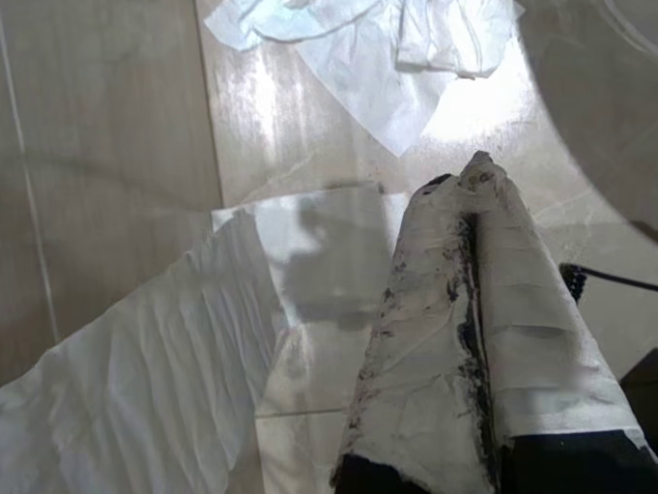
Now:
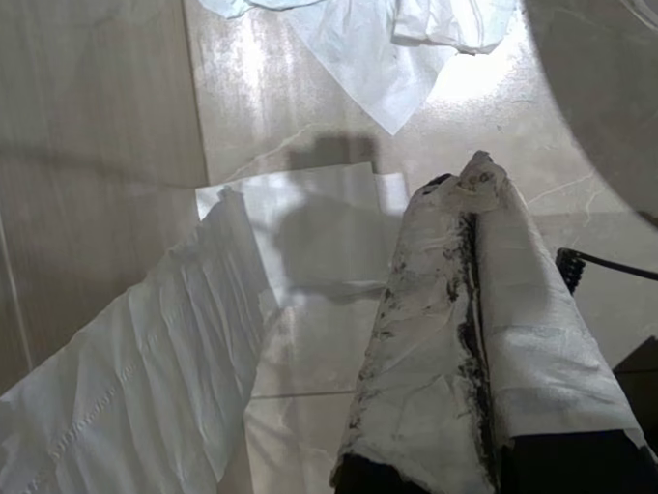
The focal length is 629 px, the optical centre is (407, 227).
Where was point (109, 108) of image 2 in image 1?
[133, 132]
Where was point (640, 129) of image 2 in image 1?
[634, 146]
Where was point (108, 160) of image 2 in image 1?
[132, 180]
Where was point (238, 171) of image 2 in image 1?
[251, 194]
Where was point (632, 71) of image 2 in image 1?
[624, 91]
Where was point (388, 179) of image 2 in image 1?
[394, 198]
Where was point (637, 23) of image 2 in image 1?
[627, 46]
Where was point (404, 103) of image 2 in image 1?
[408, 127]
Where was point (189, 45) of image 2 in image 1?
[206, 77]
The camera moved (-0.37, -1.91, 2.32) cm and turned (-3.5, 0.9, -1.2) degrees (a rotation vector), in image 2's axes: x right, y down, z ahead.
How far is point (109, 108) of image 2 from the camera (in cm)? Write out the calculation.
In image 1: (133, 132)
Lens distortion: small
Corrected for the turn = (133, 132) rotated by (3.5, -0.9, 1.2) degrees = (120, 86)
Parallax in y = 86 − 108 = -22 px
Pixels from centre = 86 − 227 = -141 px
Depth = (focal length × move down − pixels from centre × move ahead) / parallax = (629 × (-1.91) − (-141) × 2.32) / (-22) = (-1201.39 − (-327.12)) / (-22) = -874.27 / (-22) = 39.7 cm
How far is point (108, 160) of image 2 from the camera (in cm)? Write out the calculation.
In image 1: (132, 180)
Lens distortion: small
Corrected for the turn = (132, 180) rotated by (3.5, -0.9, 1.2) degrees = (120, 135)
Parallax in y = 135 − 160 = -25 px
Pixels from centre = 135 − 227 = -92 px
Depth = (focal length × move down − pixels from centre × move ahead) / parallax = (629 × (-1.91) − (-92) × 2.32) / (-25) = (-1201.39 − (-213.44)) / (-25) = -987.95 / (-25) = 39.5 cm
